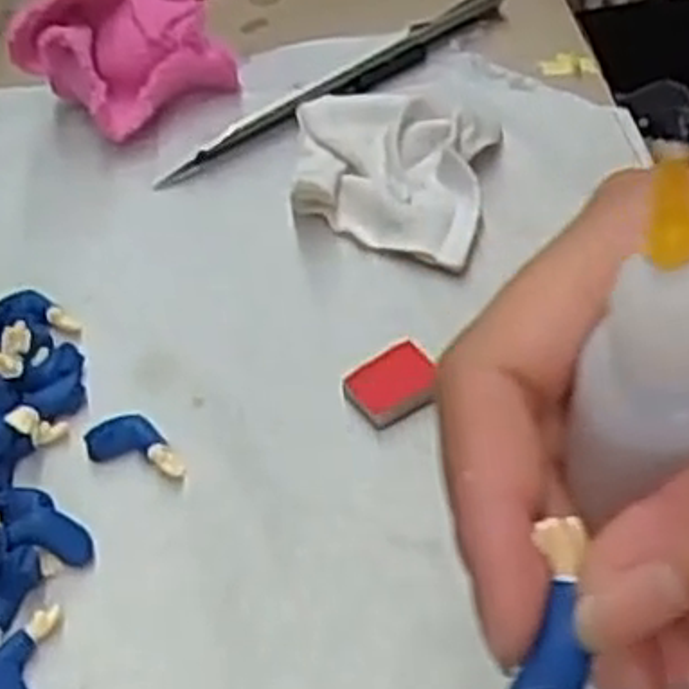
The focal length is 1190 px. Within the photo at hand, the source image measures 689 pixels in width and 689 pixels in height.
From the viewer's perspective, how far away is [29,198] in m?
0.38

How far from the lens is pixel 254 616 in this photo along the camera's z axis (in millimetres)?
270

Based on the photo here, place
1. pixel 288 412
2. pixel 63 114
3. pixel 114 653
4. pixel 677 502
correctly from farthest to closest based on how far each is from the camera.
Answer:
pixel 63 114
pixel 288 412
pixel 114 653
pixel 677 502

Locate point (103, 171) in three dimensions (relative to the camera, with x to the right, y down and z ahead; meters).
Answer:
(-0.079, -0.057, 0.391)

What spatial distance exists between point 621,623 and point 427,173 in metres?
0.22

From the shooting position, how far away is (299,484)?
0.963ft

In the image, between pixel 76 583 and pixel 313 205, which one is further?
pixel 313 205

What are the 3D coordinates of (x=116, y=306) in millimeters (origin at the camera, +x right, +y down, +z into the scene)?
(-66, -11, 343)

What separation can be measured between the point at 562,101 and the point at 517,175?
0.121 feet

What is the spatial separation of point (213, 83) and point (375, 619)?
21.0 centimetres

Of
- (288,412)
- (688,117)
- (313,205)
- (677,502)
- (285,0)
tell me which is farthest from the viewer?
(688,117)

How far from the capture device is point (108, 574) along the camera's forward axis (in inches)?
11.16

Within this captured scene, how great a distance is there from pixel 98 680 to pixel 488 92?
0.743 ft

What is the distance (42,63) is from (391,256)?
137 millimetres

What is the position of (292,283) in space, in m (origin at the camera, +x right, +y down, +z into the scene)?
(-0.015, -0.018, 0.351)

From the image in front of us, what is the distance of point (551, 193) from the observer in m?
0.36

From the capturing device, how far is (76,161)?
1.295 ft

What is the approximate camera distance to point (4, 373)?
12.38 inches

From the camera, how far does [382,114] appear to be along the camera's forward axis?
37.0cm

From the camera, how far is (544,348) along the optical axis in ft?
0.57

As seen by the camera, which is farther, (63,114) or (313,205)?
(63,114)

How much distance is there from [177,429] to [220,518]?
0.03 m

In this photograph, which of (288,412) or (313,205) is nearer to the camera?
(288,412)
